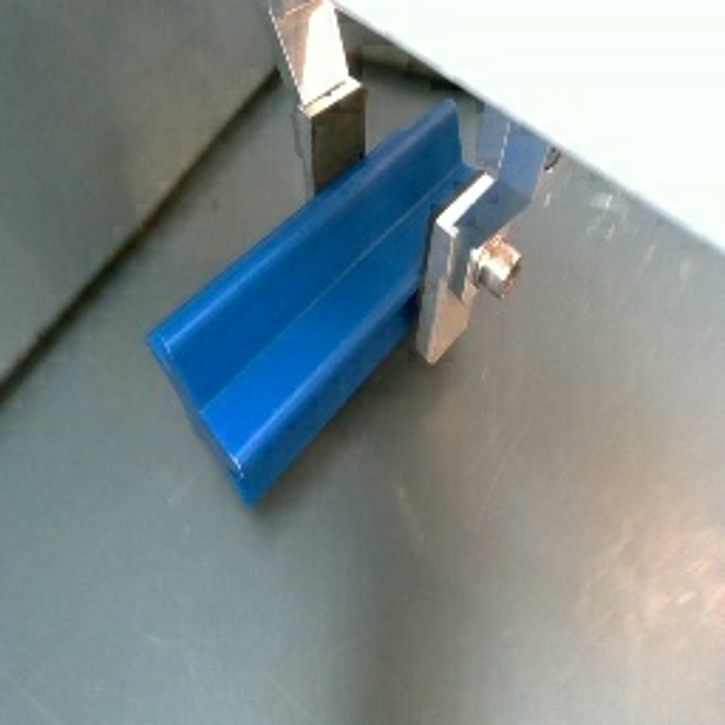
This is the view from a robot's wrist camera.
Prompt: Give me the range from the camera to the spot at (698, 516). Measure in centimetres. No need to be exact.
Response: Around 12 centimetres.

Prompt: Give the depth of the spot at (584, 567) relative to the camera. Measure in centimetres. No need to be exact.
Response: It's roughly 12 centimetres from the lens.

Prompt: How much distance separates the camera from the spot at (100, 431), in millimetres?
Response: About 145 millimetres.

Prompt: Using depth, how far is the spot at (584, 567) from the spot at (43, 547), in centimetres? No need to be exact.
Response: It's about 15 centimetres.

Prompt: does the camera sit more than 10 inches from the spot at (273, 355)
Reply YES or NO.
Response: NO.

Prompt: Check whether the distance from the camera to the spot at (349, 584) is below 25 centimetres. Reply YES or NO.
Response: YES.

